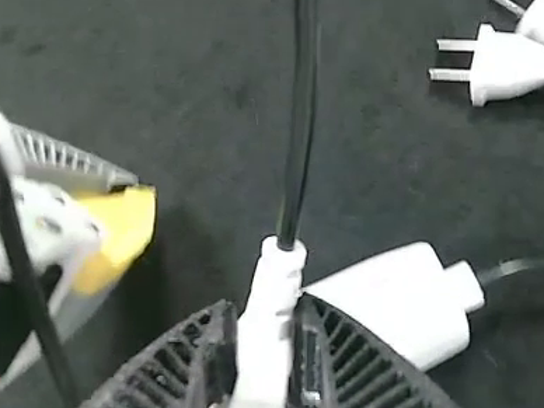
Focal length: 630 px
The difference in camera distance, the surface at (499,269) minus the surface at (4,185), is 8.9 centimeters.
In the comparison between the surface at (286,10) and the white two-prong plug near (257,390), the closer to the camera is the white two-prong plug near (257,390).
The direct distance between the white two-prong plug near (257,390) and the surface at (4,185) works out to 6.0 centimeters.
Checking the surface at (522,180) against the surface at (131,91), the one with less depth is the surface at (522,180).
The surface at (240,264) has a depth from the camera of 21.1 centimeters.
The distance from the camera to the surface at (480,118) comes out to 21.7 centimeters.
